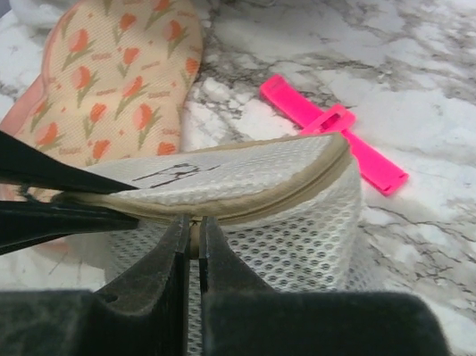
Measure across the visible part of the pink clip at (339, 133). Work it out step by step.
Actual size ≈ 15.6 cm
Opposite edges: (269, 80), (404, 181)
Size in pixels = √((404 - 269)² + (181 - 80)²) = 169 px
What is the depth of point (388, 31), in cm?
40.1
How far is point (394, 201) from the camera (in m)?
0.311
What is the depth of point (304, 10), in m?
0.442
